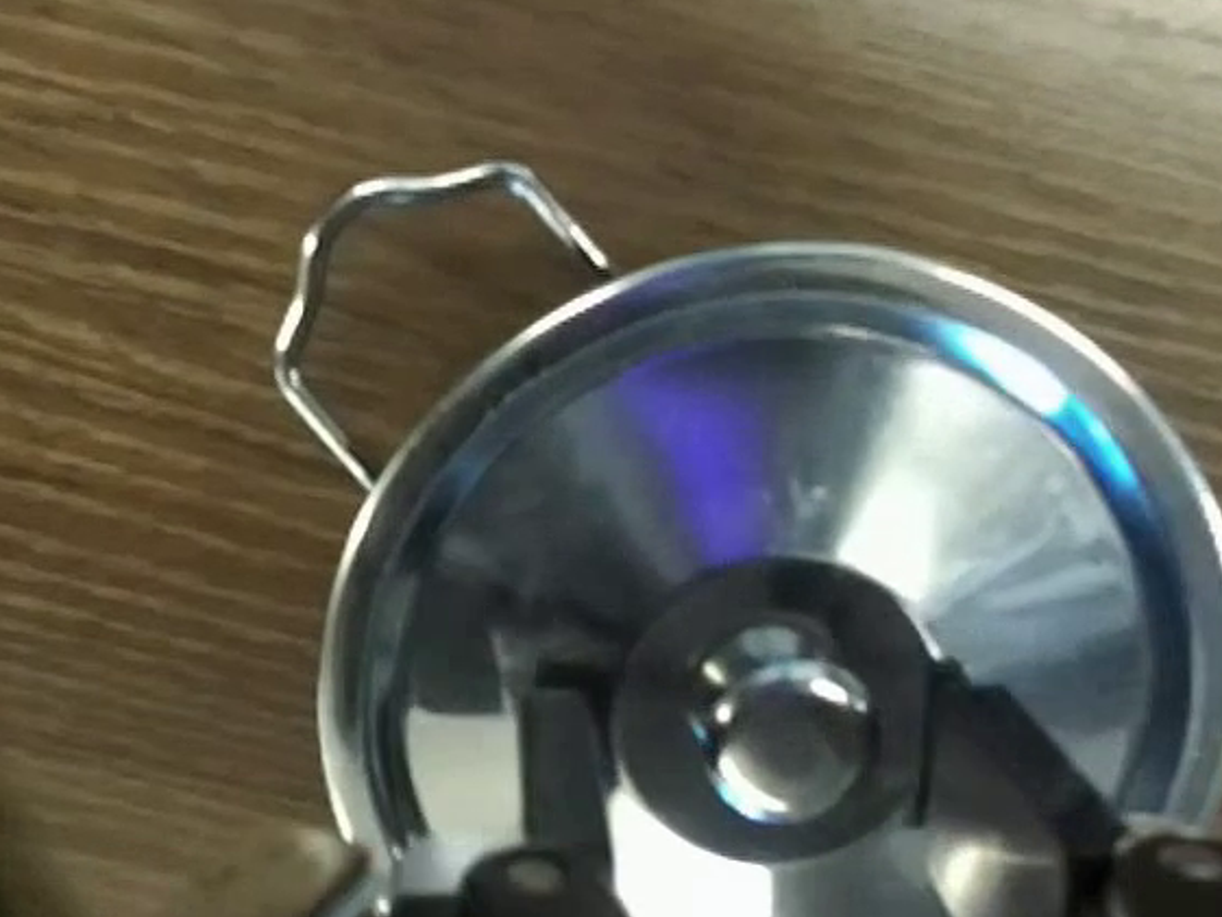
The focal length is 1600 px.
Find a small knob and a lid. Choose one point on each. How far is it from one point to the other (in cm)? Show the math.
Small knob: pixel (785, 722), depth ≈ 17.3 cm
Lid: pixel (793, 465), depth ≈ 17.8 cm
Difference across the image ≈ 2.8 cm
Depth difference = 17.8 - 17.3 = 0.5 cm
Total distance = sqrt(difference across the image^2 + depth difference^2) = sqrt(2.8^2 + 0.5^2) = 2.8 cm
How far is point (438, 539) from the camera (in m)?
0.178
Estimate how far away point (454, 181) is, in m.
0.197
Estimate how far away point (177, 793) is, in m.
0.222
